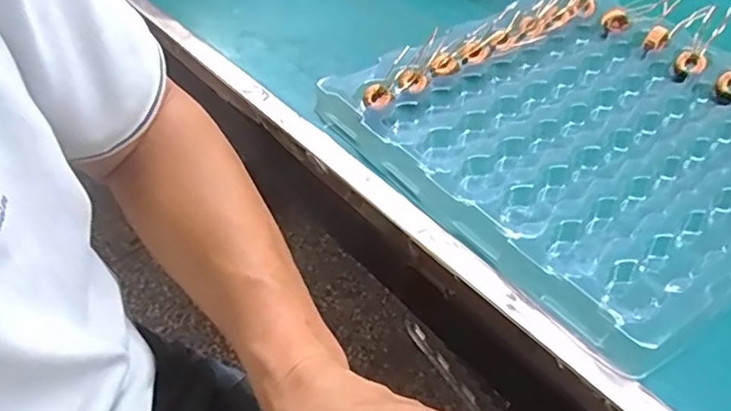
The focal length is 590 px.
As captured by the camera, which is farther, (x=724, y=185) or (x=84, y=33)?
(x=724, y=185)

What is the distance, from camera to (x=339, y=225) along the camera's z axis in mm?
421

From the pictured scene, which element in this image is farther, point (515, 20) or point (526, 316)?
point (515, 20)

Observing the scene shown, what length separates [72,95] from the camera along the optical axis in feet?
0.990

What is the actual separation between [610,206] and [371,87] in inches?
7.28

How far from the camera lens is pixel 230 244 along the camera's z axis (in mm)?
333

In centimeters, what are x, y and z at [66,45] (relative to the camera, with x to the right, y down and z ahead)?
(-14.9, -8.0, 29.4)

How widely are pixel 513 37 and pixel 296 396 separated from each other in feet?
1.115

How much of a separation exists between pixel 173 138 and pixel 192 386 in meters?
0.166

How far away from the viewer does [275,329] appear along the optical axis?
298mm

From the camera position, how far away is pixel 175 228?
35.0cm

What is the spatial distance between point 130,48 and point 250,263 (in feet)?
0.445

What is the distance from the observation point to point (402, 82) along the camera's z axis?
442 mm

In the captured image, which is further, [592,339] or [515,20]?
[515,20]

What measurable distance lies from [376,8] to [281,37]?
0.102m

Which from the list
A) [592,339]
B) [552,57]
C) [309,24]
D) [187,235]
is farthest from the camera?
[309,24]

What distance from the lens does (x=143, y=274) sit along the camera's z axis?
1.464 feet

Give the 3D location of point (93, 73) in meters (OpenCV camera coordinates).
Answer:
(-0.142, -0.069, 0.308)

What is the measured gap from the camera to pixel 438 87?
1.467 feet

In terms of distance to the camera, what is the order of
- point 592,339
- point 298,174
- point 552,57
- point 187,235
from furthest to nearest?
point 552,57 → point 298,174 → point 187,235 → point 592,339

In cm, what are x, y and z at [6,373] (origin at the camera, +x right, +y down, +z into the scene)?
(-14.7, 6.9, 24.2)

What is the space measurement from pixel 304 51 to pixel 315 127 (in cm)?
11.7

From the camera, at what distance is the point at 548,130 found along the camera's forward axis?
0.413 m
